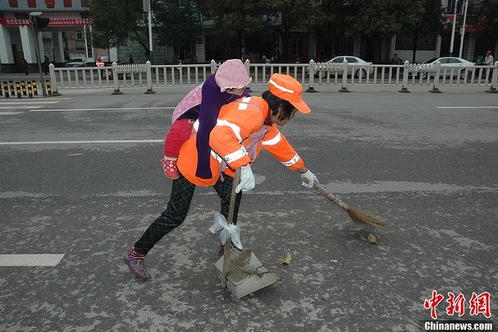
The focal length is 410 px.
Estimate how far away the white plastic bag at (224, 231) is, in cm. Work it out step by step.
Endpoints: (212, 224), (243, 248)
Real span ≈ 24.3 cm
Span in pixels = √((243 - 212)² + (248 - 224)²) = 39 px
Distance from the camera = focal length × real span / span in pixels = 410 × 24.3 / 39 = 255.5 cm
